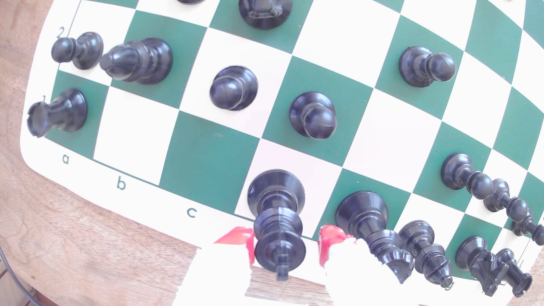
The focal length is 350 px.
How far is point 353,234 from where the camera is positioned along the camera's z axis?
0.14 m

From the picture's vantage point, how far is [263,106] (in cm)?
13.9

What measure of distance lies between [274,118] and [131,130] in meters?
0.06

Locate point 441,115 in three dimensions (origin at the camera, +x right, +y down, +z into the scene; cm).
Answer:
(6.9, -2.0, 14.1)

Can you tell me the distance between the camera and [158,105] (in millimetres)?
139

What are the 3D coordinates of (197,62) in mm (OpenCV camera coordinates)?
(-36, -40, 133)

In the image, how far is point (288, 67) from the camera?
5.28 inches

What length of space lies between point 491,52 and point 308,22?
91 mm

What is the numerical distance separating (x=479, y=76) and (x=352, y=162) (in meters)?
0.08

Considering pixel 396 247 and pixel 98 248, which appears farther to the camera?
pixel 98 248

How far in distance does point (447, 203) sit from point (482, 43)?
0.08 meters

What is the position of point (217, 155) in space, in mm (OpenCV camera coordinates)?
(-29, -2, 146)

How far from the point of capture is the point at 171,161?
147 millimetres

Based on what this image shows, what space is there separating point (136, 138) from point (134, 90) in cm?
2.2

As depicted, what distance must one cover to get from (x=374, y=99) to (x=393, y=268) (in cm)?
6.8

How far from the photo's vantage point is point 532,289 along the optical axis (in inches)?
7.45

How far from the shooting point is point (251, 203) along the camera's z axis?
0.480 ft

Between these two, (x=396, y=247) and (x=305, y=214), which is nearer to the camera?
(x=396, y=247)

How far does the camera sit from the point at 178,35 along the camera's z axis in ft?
0.42

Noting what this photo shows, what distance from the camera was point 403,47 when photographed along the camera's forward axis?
0.13 m
